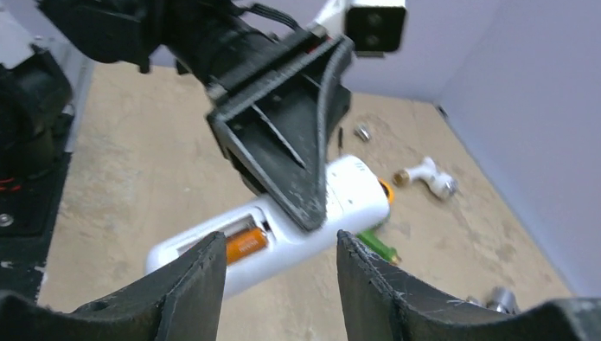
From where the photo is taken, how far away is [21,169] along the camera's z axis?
15.83 inches

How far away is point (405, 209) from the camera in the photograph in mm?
594

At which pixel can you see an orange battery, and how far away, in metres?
(246,242), 0.199 metres

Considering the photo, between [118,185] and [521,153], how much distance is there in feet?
2.23

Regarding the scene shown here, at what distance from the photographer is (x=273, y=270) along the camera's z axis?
0.20 m

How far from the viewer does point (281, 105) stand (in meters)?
0.23

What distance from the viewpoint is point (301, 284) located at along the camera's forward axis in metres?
0.44

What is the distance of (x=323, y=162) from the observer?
0.21 meters

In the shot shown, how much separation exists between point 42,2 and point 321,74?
0.21m

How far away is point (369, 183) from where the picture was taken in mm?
214

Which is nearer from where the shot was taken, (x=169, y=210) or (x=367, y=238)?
(x=169, y=210)

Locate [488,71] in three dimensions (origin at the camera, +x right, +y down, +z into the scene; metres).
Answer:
(0.386, -0.204, 0.786)

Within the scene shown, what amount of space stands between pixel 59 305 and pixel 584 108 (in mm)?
760

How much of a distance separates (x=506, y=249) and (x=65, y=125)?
0.68m

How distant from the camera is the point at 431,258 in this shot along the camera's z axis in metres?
0.54

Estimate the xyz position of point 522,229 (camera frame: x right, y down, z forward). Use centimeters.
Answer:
(38.0, 10.2, 65.2)

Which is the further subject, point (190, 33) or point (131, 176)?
point (131, 176)
